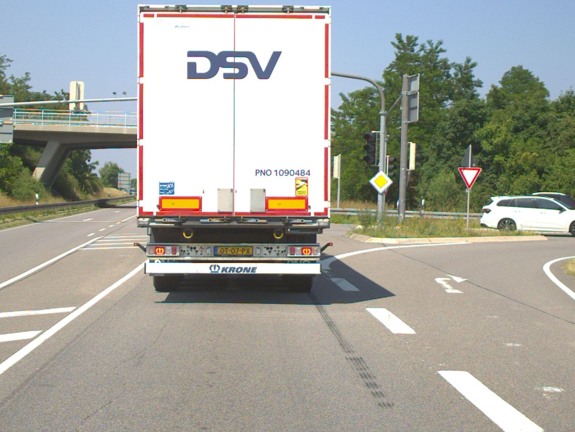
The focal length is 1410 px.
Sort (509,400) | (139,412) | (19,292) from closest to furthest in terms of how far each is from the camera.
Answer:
(139,412), (509,400), (19,292)

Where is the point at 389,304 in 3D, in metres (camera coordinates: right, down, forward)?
(1.39, 1.20, 19.29)

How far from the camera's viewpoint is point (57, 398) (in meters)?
10.3

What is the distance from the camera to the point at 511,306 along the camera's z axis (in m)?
19.5

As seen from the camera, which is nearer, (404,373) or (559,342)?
(404,373)

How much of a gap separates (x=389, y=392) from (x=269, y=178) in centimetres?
785

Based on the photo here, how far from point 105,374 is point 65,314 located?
5620 mm

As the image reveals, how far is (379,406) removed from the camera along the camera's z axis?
10221mm

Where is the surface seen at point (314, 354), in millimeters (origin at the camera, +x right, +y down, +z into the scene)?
(259, 1297, 13421)

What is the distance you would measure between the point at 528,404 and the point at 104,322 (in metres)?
6.62

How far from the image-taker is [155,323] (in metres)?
16.1

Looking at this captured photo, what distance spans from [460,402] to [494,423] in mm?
859

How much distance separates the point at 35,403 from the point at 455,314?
900cm

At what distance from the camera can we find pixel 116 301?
755 inches

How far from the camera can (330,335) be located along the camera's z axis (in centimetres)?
1508

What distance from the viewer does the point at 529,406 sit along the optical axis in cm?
1027

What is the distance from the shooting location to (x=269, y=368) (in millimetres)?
12166

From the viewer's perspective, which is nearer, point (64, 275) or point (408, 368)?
point (408, 368)

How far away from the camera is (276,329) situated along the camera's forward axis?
15.7 m

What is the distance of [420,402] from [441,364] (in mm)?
2306

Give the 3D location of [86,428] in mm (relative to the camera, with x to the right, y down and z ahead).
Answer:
(-1291, 1355, 9064)

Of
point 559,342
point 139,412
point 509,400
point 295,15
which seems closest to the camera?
point 139,412
